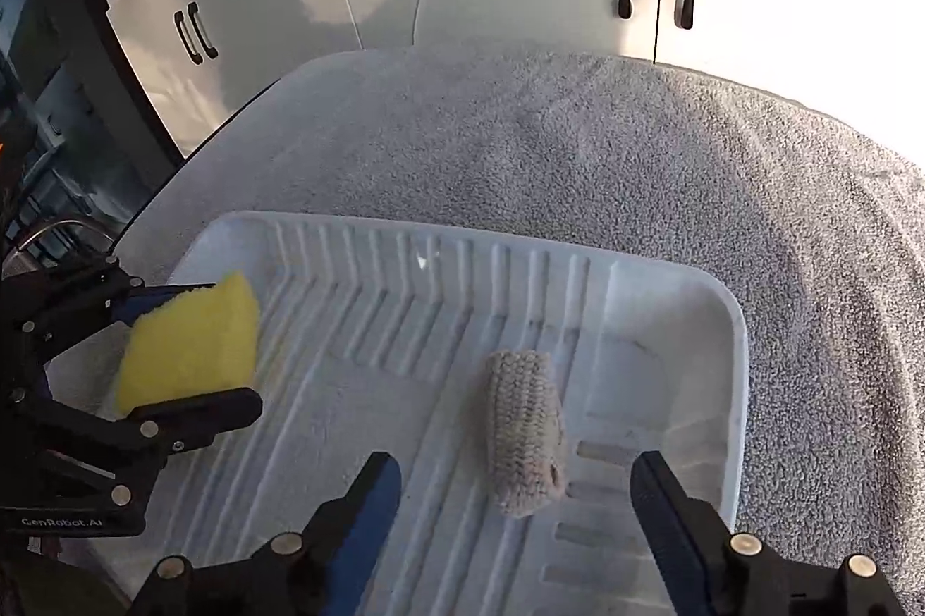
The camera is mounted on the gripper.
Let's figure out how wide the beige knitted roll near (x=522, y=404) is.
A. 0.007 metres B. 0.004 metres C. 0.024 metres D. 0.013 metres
C
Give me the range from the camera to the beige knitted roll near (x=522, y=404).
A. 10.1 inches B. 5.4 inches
B
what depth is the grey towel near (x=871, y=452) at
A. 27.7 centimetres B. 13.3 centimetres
B
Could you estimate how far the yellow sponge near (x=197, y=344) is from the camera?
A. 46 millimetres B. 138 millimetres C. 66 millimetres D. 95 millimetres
B
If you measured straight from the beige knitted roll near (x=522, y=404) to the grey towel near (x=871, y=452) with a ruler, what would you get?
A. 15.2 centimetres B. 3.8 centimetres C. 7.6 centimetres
A
